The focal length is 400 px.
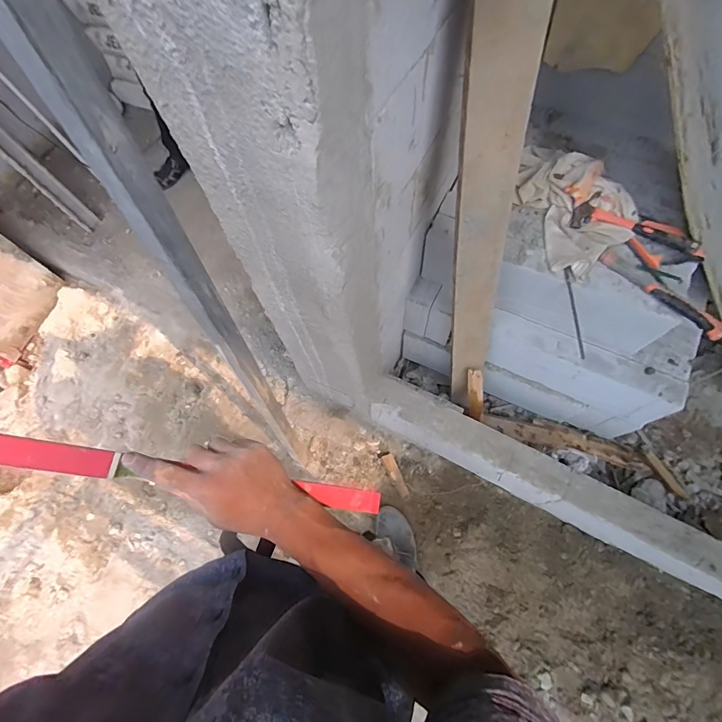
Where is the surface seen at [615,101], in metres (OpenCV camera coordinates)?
(0.632, -0.643, 1.004)

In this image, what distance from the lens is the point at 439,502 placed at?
1.358 metres

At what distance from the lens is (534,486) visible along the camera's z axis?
115.2cm

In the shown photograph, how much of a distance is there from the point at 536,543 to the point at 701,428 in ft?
2.328

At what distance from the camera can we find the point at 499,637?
4.038 ft

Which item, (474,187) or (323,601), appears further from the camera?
(474,187)

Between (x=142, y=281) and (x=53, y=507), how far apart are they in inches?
36.50

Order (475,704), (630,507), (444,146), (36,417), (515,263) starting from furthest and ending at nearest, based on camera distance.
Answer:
1. (36,417)
2. (630,507)
3. (515,263)
4. (444,146)
5. (475,704)

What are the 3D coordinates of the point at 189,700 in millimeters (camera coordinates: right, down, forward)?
(-109, 214, 256)

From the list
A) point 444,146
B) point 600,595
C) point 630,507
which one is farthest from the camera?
point 600,595

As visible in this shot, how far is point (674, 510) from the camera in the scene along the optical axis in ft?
4.298

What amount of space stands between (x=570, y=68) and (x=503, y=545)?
1.357 m

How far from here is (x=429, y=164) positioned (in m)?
0.806

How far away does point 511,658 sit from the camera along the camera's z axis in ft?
3.948

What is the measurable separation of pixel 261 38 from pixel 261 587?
51.7cm

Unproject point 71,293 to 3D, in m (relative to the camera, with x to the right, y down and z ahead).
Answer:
(-1.300, -0.303, 1.816)

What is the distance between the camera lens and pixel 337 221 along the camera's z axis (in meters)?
0.550

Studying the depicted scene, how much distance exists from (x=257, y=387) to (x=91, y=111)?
545 millimetres

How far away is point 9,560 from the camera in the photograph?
55.96 inches

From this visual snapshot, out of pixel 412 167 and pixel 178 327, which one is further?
pixel 178 327

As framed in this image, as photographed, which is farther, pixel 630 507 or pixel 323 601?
pixel 630 507

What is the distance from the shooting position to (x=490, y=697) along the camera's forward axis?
303 mm

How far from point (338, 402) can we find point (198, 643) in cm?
112.1
